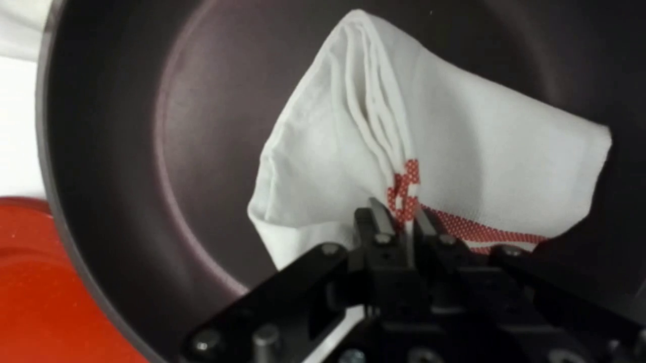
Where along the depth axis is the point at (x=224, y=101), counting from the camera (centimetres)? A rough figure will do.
24
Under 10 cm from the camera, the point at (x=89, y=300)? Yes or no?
no
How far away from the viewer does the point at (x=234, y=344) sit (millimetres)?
82
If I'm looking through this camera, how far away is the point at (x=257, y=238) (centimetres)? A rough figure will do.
25
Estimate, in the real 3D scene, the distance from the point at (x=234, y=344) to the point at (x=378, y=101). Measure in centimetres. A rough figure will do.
11
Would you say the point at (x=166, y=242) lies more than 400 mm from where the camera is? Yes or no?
no
